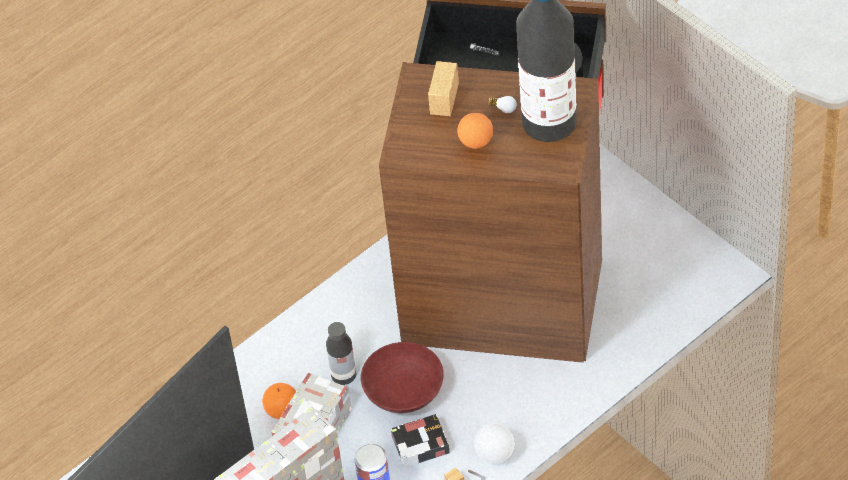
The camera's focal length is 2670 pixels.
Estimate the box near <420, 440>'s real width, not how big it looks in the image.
0.08 m
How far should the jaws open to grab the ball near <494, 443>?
0.06 m
